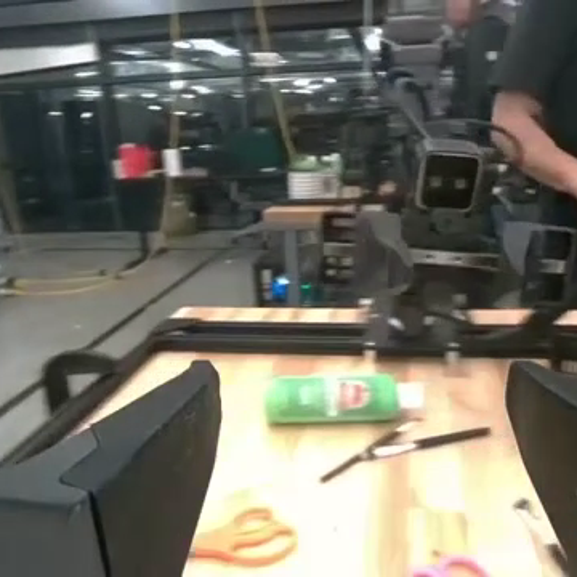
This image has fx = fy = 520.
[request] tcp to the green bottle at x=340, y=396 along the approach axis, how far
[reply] 36.4 cm
